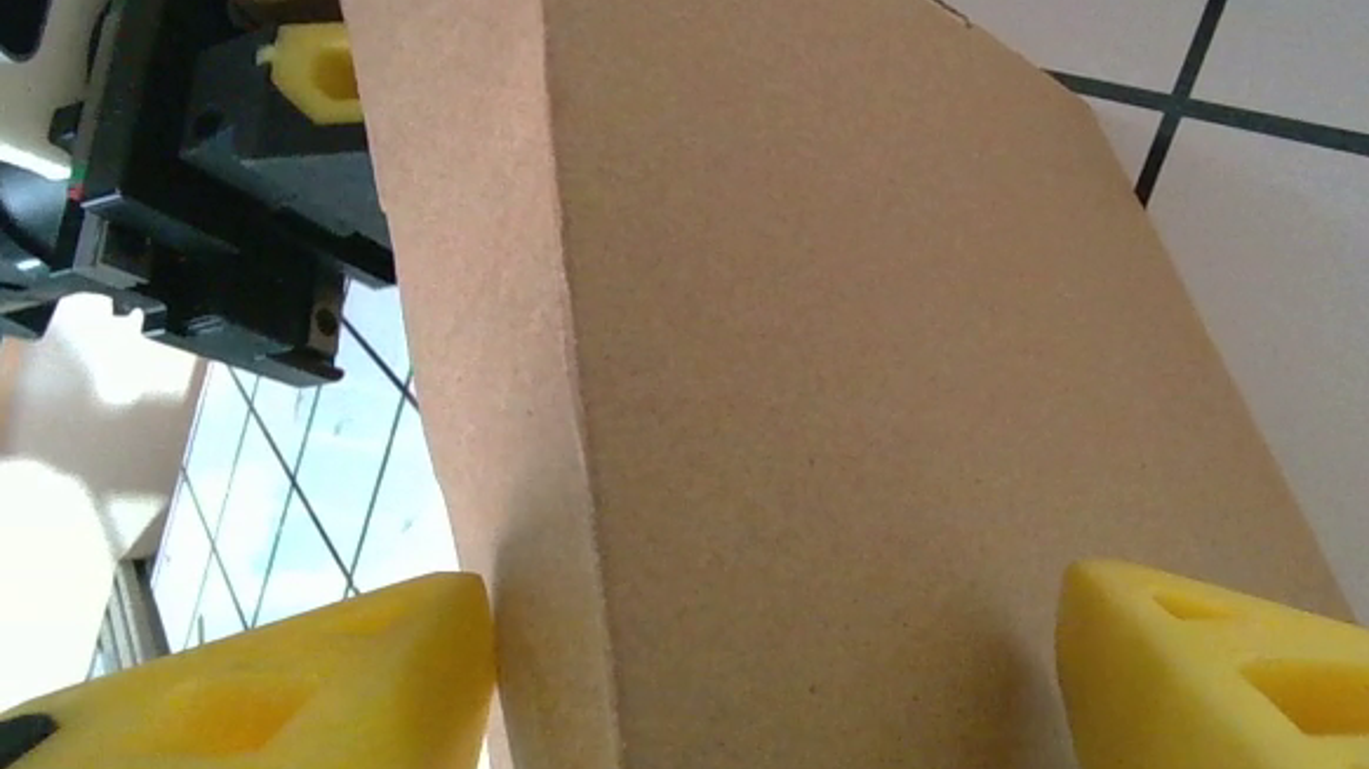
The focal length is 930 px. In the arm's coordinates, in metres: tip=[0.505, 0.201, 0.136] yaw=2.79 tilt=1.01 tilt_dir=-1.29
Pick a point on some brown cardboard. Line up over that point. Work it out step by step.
Brown cardboard: pixel (807, 335)
Spot straight below the gripper: (772, 616)
Gap right in the image ≈ 0.004 m
Gap up in the image ≈ 0.029 m
Image right, in the arm's axes = (cos(yaw), sin(yaw)) = (cos(2.79), sin(2.79)) = (-0.939, 0.344)
Image up, in the arm's axes = (-sin(yaw), cos(yaw)) = (-0.344, -0.939)
Move = gap right × image right + gap up × image up = 0.004 × (-0.939, 0.344) + 0.029 × (-0.344, -0.939) = (-0.014, -0.026) m
New position = tip + move = (0.505, 0.201) + (-0.014, -0.026) = (0.491, 0.175) m
Distance to move = √((-0.014)² + (-0.026)²) = 0.030 m
Lined up already (within 0.02 m)? 0.030 ≥ 0.02, so no
